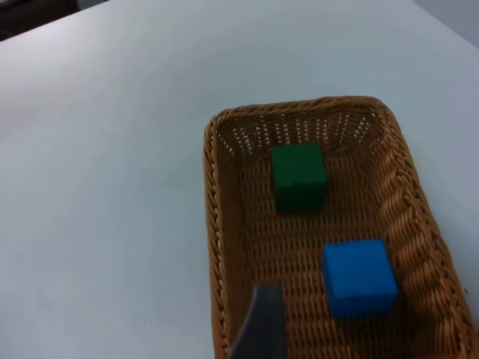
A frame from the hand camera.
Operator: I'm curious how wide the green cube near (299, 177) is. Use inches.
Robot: 2.0 in
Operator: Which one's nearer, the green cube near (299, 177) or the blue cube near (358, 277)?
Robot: the blue cube
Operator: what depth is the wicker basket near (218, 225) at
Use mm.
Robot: 405 mm
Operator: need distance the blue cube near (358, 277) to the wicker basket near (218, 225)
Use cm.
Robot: 12.7 cm
